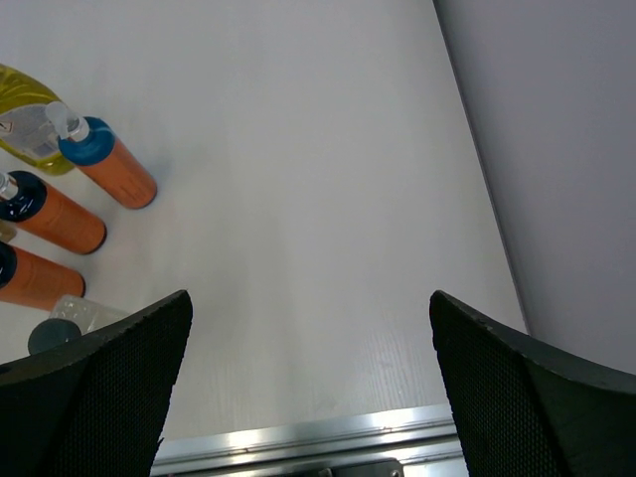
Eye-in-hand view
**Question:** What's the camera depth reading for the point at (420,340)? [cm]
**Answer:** 47.8

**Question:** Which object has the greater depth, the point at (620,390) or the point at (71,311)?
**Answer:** point at (71,311)

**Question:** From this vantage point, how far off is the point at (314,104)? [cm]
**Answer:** 58.0

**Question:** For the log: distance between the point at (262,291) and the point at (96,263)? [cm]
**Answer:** 22.1

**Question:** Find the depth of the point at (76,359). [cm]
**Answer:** 8.0

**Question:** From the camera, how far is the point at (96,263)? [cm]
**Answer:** 50.4

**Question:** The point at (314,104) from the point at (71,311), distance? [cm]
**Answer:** 41.9

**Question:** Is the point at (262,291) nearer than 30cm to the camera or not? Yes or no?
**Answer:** no

